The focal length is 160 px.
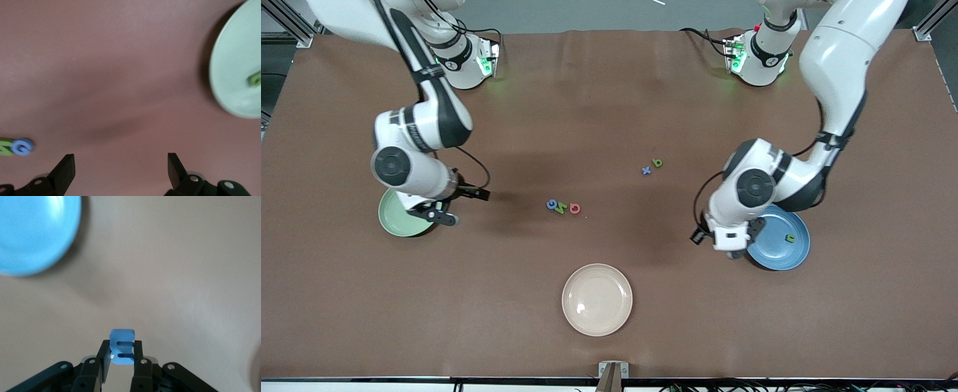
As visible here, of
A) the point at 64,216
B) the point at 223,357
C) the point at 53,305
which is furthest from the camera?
the point at 223,357

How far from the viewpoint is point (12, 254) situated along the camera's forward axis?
0.23 m

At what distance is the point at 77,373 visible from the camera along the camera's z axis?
0.362 ft

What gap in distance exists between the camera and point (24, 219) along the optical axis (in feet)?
0.74

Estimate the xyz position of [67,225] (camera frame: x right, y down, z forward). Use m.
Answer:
(-0.089, -0.098, 0.218)

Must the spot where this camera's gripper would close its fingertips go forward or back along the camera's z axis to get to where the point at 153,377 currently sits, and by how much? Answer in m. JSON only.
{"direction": "back", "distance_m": 0.058}

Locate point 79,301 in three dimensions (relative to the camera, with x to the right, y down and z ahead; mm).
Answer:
(-85, 10, 257)

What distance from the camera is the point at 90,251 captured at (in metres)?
0.24

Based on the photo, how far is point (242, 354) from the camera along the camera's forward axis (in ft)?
0.91

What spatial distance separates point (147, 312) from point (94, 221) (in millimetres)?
162

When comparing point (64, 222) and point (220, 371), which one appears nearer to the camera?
point (64, 222)

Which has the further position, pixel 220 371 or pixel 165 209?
pixel 220 371

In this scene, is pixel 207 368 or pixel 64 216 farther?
pixel 207 368

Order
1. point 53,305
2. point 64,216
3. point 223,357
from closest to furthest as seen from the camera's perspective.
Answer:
point 64,216 → point 53,305 → point 223,357

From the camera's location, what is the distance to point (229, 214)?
228 millimetres

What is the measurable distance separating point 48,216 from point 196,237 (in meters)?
0.22

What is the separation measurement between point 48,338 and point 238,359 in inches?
13.23

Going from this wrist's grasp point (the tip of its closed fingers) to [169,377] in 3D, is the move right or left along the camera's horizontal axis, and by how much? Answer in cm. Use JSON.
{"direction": "right", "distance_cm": 3.5}

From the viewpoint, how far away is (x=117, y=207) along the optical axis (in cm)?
22.6

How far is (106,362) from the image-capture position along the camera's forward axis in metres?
0.13

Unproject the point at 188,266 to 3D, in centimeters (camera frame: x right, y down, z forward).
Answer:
(8.8, -4.5, 24.4)

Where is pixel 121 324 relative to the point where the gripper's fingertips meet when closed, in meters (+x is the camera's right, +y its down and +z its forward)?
(-0.007, -0.014, 0.101)

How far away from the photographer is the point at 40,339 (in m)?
0.27

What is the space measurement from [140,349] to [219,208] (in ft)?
0.75

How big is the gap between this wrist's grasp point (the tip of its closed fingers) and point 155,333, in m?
0.12

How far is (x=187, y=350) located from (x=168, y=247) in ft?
0.58

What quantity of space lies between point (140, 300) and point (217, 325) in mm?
140
